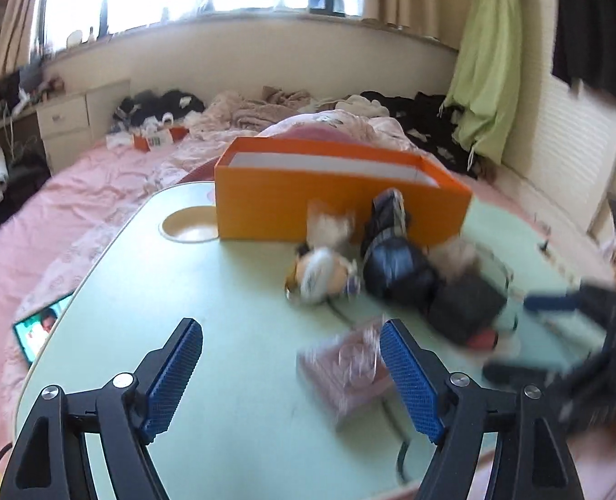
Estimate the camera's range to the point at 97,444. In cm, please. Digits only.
8.6

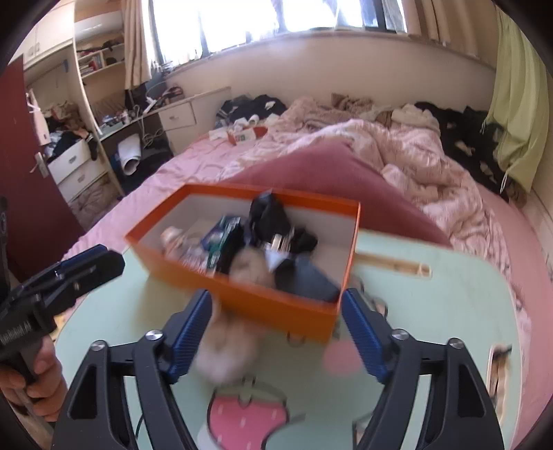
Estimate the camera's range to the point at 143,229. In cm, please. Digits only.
23.5

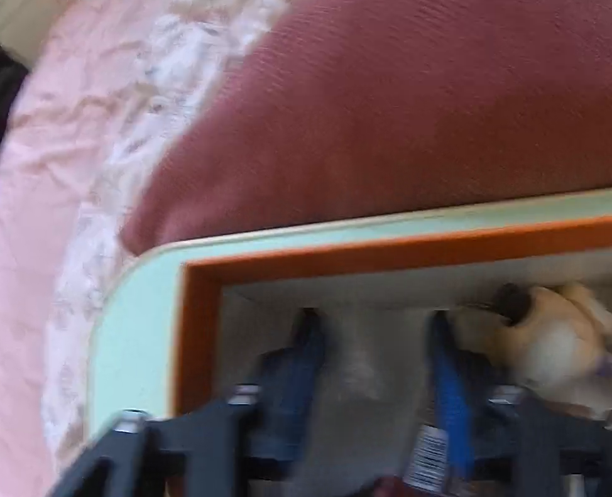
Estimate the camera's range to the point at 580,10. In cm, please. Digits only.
11.1

